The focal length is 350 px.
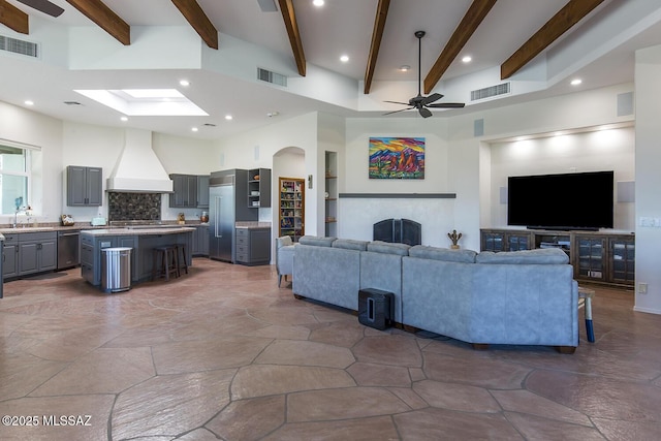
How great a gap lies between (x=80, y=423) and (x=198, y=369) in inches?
33.6

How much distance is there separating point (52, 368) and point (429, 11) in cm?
570

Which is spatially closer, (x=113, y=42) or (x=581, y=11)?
(x=581, y=11)

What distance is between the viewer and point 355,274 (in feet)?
13.8

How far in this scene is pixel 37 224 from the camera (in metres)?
7.33

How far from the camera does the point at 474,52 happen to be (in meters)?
5.95

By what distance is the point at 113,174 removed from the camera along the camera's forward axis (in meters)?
8.52

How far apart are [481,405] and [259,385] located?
154cm

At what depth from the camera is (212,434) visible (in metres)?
2.01

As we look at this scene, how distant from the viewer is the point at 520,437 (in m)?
1.98

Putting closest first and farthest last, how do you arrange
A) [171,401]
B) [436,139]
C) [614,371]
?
[171,401] → [614,371] → [436,139]

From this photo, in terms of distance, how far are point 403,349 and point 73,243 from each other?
742 centimetres

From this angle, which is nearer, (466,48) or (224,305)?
(224,305)

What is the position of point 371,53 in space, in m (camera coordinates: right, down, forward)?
(0.64, -2.64, 5.54)

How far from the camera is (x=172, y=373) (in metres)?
2.77

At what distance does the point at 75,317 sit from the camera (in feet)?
13.6

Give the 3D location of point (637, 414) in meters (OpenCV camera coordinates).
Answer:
(1.95, 1.23, 2.23)

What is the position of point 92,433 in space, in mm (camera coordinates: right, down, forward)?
(-1364, 1219, 2016)

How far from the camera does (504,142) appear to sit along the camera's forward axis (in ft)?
24.3

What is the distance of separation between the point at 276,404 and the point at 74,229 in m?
7.16

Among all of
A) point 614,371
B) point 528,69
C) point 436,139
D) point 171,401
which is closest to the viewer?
point 171,401

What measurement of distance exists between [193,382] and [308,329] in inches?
55.3
